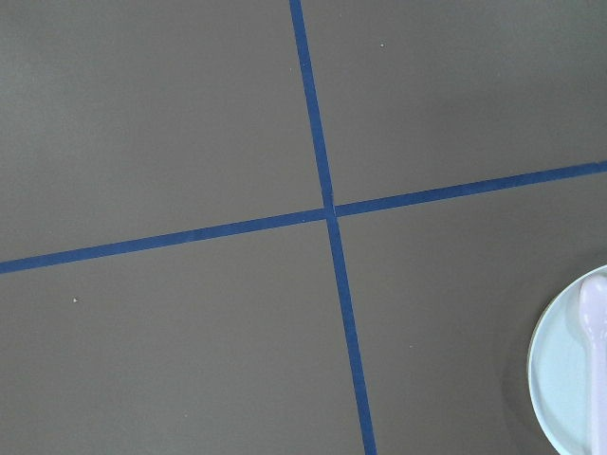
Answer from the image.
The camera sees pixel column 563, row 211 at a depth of 38.7 centimeters.
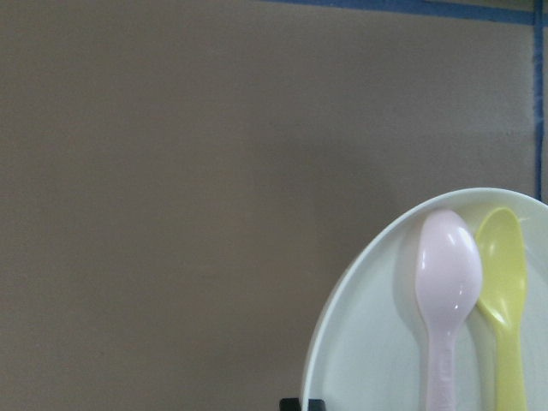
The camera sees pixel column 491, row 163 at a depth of 29.9 centimeters.
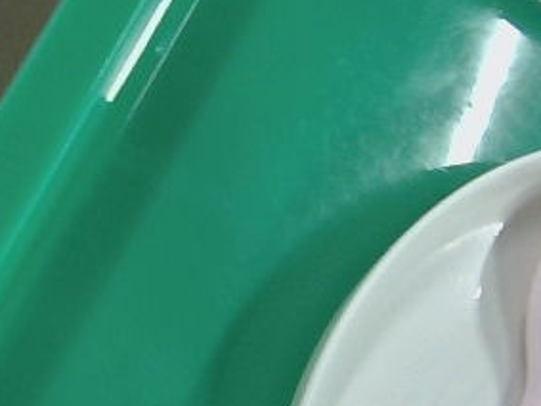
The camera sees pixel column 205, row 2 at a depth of 20.1 centimeters.
